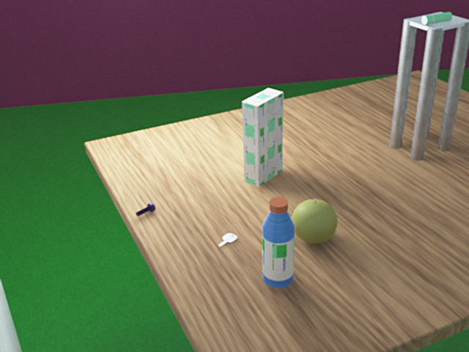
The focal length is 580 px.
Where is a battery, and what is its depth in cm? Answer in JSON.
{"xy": [437, 18], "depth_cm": 122.4}
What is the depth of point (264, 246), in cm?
96.3
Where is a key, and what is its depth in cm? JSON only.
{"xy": [229, 239], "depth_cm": 110.4}
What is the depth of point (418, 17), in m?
1.276
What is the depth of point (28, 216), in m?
2.577
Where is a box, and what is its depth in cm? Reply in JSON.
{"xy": [262, 136], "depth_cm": 122.5}
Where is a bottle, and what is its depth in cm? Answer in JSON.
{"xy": [278, 245], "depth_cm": 94.3}
